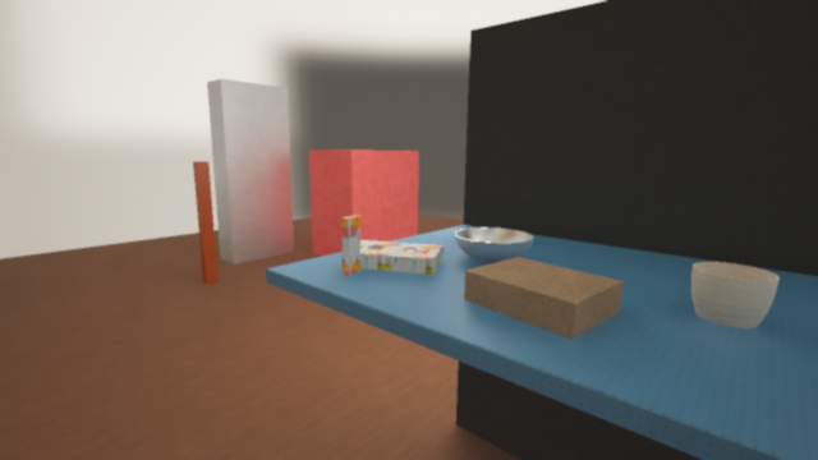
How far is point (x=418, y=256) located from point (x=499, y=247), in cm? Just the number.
16.5
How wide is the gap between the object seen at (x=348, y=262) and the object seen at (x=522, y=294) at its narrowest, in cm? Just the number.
23.2
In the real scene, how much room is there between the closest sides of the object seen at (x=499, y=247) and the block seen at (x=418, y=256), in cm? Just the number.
3.0
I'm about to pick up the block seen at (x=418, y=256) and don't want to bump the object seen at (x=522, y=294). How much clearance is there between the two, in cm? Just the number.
12.9
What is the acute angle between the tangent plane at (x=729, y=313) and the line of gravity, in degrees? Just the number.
15
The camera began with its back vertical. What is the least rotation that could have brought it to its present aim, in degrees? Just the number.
11
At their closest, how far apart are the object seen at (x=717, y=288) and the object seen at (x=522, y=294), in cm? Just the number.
9.9
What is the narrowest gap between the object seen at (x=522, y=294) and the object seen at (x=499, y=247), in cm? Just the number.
9.0
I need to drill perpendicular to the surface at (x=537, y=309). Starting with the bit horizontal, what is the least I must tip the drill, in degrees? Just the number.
0
